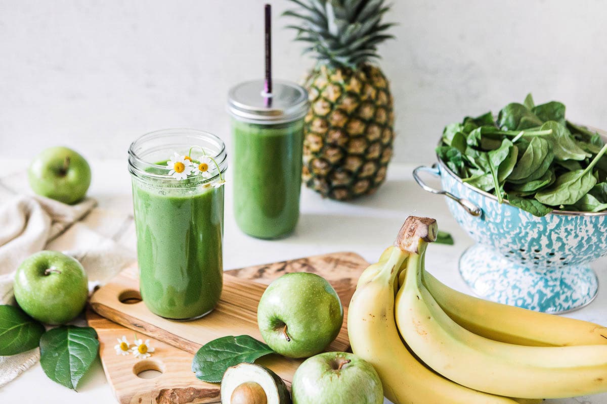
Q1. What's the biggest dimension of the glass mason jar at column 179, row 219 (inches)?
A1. 7.0

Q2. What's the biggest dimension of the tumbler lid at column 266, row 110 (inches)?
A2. 3.4

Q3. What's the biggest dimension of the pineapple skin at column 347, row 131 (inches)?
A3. 6.0

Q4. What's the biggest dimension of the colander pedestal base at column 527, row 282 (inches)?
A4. 5.6

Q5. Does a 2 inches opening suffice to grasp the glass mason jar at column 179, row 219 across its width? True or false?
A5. false

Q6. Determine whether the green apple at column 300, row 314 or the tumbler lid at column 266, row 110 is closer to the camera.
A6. green apple

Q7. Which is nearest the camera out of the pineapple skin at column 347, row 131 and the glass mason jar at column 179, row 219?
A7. glass mason jar

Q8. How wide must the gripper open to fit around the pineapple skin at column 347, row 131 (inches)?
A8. 4.1

